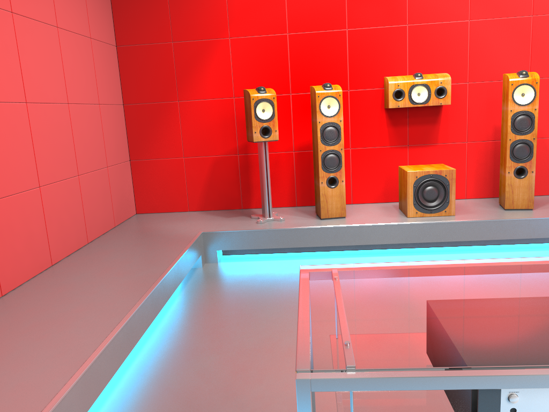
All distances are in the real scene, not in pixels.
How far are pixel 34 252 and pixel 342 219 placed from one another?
7.14ft

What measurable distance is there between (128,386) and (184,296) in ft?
3.29

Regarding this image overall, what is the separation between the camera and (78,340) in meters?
1.94

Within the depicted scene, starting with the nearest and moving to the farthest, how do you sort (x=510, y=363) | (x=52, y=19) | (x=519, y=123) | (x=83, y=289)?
(x=510, y=363)
(x=83, y=289)
(x=52, y=19)
(x=519, y=123)

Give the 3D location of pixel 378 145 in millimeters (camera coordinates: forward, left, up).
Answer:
(4169, -914, 534)

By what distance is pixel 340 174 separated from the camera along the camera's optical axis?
3.70 metres

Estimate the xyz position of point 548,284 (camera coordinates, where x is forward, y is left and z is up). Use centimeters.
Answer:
(109, -63, -18)

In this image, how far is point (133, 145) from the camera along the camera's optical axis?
4.32m

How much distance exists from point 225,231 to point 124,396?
1.75 metres

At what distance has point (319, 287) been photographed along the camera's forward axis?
1.16 m

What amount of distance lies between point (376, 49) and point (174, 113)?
183 cm

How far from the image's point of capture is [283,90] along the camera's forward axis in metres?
4.13

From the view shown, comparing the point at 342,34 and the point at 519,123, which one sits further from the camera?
the point at 342,34

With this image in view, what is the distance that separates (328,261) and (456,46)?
83.1 inches

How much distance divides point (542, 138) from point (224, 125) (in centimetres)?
275

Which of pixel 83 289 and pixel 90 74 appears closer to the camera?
pixel 83 289

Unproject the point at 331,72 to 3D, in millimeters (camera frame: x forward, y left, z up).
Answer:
(4073, -489, 1141)

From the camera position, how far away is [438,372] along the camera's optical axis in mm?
796

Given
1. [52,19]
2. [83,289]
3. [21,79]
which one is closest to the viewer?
[83,289]

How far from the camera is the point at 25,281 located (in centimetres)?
270

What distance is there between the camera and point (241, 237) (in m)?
3.60

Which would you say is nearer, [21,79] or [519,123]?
[21,79]

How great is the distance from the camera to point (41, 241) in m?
2.87
